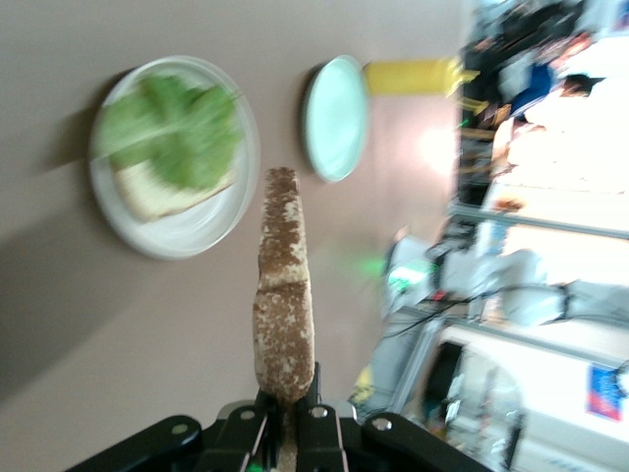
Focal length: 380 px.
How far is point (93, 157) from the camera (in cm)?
33.7
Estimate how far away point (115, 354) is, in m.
0.389
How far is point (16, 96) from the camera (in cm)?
28.3
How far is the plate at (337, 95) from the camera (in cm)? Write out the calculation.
Actual size ≈ 20.0 cm
Opposite edges: (335, 58), (335, 181)
Apparent size = 181 − 58 = 123 px
Distance from the camera = focal length × actual size ÷ apparent size = 380 × 20.0 ÷ 123 = 61.8 cm
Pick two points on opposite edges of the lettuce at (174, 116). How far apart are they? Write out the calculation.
Actual size ≈ 10.3 cm
Opposite edges: (159, 177), (183, 82)
Apparent size = √((183 − 159)² + (177 − 82)²) = 98 px
